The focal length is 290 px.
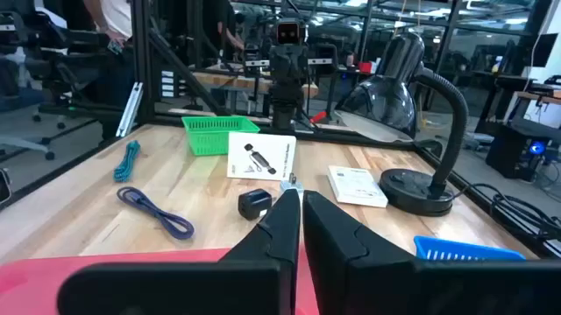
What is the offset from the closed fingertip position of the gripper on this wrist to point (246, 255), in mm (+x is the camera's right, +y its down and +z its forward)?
(-17, 3, -49)

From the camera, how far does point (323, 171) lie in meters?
0.59

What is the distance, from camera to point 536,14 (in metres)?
3.75

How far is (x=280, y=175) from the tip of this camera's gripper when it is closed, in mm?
418

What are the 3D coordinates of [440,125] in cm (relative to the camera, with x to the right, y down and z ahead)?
(238.8, -44.1, 419.4)

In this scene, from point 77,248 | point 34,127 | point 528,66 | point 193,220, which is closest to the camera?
point 77,248

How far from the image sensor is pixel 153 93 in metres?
0.74

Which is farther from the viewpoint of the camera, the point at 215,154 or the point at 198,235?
the point at 215,154

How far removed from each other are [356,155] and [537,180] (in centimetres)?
327.7

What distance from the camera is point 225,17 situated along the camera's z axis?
6.761 ft

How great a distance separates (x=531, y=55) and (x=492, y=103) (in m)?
0.66

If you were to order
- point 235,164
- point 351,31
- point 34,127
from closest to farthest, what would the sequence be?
point 235,164, point 34,127, point 351,31

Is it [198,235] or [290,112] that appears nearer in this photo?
[198,235]

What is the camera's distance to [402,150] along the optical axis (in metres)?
0.77

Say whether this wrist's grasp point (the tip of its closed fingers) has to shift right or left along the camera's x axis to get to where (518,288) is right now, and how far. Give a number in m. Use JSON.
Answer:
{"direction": "right", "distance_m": 0.019}

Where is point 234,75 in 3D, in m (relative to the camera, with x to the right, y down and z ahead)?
(-0.267, -0.484, 1.732)

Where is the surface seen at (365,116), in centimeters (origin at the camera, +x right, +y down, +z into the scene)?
(12.6, -5.6, 41.2)

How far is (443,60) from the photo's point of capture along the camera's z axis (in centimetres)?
445.2

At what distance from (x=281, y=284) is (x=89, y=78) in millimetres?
992

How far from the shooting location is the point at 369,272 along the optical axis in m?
0.05

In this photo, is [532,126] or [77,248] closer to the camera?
[77,248]

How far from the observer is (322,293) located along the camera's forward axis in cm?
8.2

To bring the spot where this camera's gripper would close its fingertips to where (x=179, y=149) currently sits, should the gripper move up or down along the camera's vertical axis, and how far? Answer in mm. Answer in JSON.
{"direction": "up", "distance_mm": 32}

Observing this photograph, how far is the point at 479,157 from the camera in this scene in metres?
3.41

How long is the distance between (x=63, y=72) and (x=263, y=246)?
0.89 meters

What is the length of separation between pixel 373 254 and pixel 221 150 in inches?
22.11

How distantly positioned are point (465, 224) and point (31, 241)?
1.945ft
